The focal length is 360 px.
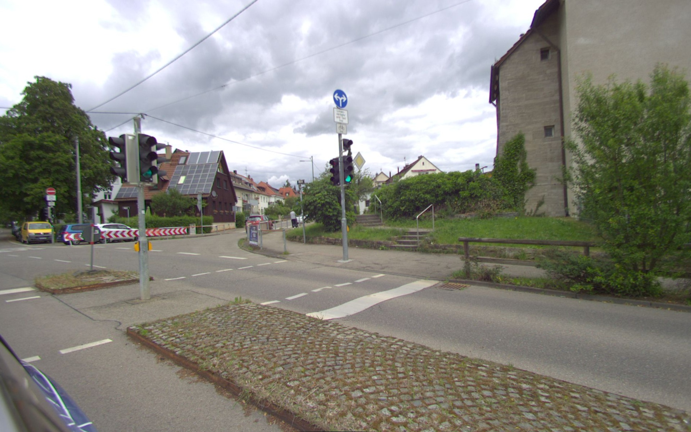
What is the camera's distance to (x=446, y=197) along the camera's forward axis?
15514mm

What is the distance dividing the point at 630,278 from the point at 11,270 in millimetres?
16840

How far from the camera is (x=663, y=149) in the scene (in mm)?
5335

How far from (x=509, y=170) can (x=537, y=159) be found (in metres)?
1.13

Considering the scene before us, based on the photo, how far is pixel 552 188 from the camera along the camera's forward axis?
592 inches

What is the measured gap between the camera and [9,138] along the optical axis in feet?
127

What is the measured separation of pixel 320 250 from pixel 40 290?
29.7ft

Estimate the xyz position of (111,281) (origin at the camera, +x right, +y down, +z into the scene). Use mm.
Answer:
(-5501, 1564, 8648)

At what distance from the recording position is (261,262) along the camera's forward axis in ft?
41.8

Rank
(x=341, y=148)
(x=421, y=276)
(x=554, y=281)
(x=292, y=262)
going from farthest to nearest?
1. (x=292, y=262)
2. (x=341, y=148)
3. (x=421, y=276)
4. (x=554, y=281)

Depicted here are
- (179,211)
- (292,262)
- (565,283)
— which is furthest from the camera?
(179,211)

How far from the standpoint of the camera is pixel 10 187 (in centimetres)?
3801

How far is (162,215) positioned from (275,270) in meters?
30.8

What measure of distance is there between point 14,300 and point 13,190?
42.1 m

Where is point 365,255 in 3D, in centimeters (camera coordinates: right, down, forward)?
(89, 137, 1248)

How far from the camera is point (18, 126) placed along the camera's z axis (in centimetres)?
3961

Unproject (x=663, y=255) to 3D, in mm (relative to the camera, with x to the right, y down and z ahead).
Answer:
(5100, 622, 5661)

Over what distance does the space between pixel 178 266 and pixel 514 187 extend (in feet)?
45.1

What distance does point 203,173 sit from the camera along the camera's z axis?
40948 millimetres

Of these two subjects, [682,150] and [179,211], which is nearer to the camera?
[682,150]

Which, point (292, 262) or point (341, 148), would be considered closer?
point (341, 148)

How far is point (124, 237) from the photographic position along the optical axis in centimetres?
2746
